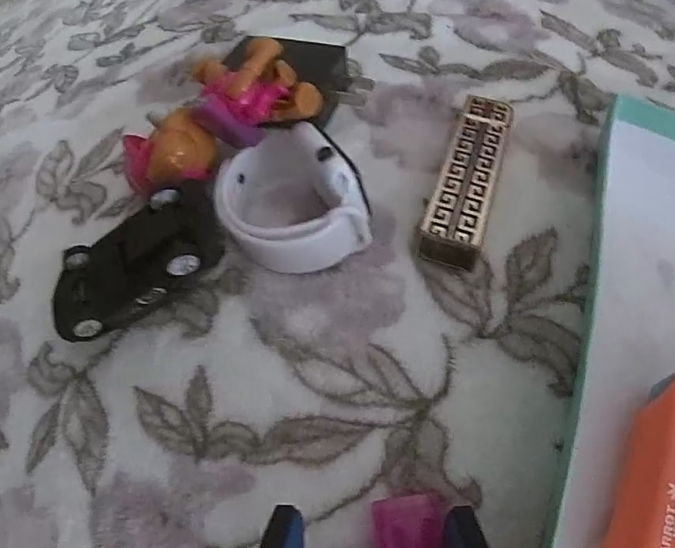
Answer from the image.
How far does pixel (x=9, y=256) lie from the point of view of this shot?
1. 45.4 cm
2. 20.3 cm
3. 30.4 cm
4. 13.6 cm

2

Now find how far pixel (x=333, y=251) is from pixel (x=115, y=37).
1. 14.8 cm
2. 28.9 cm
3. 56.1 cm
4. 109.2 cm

2

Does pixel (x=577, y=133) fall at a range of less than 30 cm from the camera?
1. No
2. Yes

2

